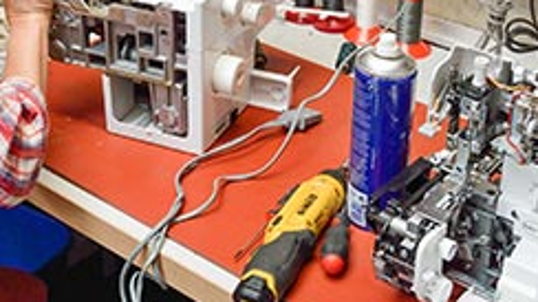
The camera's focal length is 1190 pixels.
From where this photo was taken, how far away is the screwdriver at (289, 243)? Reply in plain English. Along the camera's viewing axis, the screwdriver at (289, 243) is 136.0 centimeters out.
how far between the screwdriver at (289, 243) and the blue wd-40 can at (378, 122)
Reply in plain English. The segment joining the screwdriver at (289, 243) and the blue wd-40 can at (378, 122) has a length of 17.2 centimeters.
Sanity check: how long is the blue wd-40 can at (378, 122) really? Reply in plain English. From one end to the other, the blue wd-40 can at (378, 122) is roughly 22.4 centimeters.
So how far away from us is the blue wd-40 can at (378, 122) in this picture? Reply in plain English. From the lens, the blue wd-40 can at (378, 122) is about 136.8 centimeters away.
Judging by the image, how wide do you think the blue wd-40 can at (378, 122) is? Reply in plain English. The real-world width of the blue wd-40 can at (378, 122) is close to 6.7 centimeters.
